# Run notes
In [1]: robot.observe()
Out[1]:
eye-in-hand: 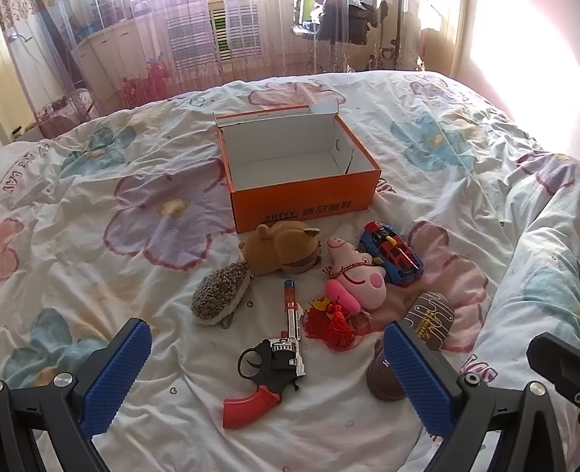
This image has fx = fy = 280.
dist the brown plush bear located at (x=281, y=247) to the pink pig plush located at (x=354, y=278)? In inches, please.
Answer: 3.9 in.
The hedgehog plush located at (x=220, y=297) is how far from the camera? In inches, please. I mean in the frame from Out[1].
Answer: 12.1 in.
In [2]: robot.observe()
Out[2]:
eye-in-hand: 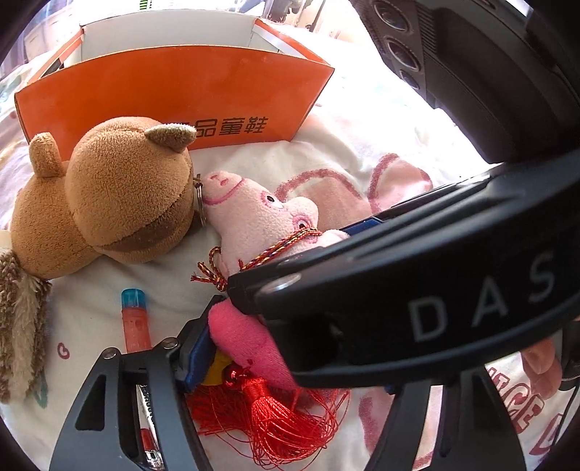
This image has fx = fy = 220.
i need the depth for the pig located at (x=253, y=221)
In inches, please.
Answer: 3.6 in.
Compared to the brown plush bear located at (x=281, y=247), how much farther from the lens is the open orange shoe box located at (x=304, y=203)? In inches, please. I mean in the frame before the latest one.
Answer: 2.1 in.
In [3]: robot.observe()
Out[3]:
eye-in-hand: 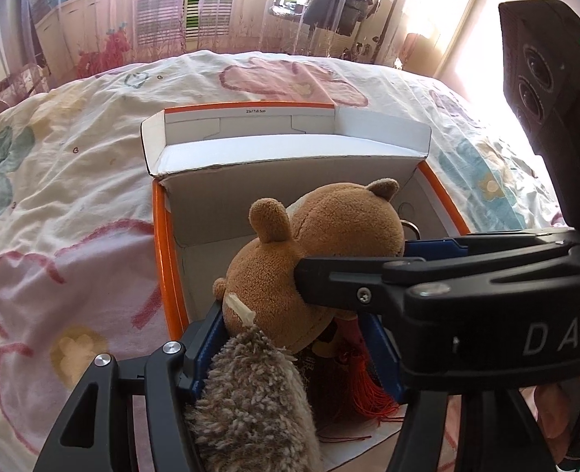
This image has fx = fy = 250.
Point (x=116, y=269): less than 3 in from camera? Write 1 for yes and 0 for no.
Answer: 0
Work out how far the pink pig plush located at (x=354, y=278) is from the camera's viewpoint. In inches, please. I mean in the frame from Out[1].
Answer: 13.2 in.
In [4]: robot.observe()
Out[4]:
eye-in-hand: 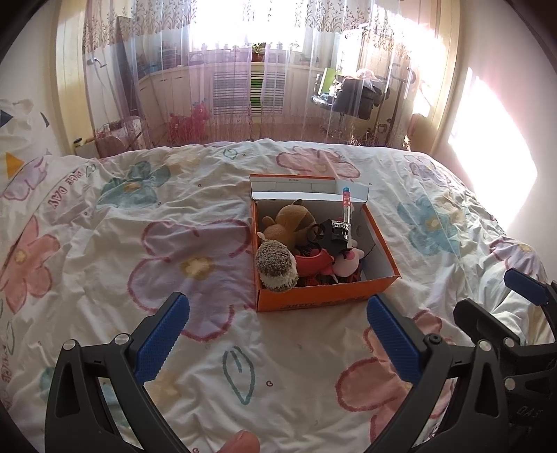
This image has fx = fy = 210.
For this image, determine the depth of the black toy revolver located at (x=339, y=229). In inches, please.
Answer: 13.0 in.
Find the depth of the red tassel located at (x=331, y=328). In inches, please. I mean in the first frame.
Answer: 12.0 in.
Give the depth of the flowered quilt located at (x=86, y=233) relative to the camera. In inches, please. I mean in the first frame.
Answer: 15.9 in.
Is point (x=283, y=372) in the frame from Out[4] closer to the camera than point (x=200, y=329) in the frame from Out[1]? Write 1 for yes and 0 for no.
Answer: 1
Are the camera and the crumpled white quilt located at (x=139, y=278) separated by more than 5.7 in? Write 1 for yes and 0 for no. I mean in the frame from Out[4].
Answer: 1
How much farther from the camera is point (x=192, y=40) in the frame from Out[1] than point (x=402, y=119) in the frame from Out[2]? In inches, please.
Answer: 29.7 in.
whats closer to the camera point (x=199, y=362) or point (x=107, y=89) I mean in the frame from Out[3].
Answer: Point (x=199, y=362).
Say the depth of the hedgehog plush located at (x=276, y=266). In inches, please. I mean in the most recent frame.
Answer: 9.7 in.
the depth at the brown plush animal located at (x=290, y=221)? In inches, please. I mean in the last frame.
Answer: 13.3 in.
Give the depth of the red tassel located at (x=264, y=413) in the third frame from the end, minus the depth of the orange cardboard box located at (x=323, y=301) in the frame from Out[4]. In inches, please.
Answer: -9.7 in.
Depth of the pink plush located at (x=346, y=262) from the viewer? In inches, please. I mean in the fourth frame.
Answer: 12.5 in.
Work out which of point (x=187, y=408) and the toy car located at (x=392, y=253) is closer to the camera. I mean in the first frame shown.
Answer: Point (x=187, y=408).
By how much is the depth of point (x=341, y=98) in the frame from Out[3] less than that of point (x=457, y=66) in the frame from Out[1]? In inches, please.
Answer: 34.8 in.
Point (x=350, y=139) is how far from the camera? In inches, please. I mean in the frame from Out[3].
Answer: 10.4 in.
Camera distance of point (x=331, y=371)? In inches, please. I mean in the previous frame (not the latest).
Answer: 5.3 in.
